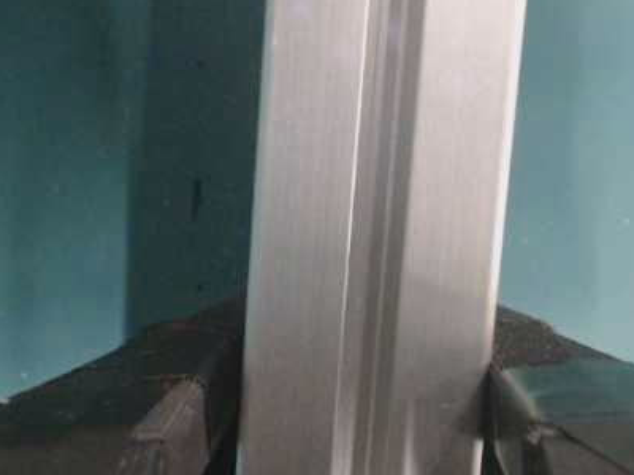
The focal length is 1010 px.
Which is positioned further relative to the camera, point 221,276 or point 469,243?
point 221,276

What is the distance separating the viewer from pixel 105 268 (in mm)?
164

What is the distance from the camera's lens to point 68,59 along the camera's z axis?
6.30 inches

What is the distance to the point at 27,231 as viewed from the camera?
0.538 feet

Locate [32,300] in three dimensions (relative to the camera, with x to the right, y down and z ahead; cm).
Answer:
(-4.6, 1.0, 16.5)

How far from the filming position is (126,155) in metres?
0.162

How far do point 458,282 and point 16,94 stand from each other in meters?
0.083

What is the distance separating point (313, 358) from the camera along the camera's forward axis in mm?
116

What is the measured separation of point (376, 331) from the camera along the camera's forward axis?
0.116 metres

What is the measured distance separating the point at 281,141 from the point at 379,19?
0.018 meters

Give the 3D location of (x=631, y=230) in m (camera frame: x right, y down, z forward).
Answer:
(0.051, -0.001, 0.162)

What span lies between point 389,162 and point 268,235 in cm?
1.6

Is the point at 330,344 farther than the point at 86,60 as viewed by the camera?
No

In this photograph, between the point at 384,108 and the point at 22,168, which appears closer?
the point at 384,108

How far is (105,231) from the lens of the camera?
16.4 centimetres

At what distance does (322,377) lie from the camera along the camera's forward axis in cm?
11.6

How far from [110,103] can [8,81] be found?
16 mm

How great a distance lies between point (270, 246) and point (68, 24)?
2.56 inches

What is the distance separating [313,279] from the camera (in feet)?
0.378

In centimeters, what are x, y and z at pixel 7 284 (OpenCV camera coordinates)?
(-5.0, 0.8, 16.5)
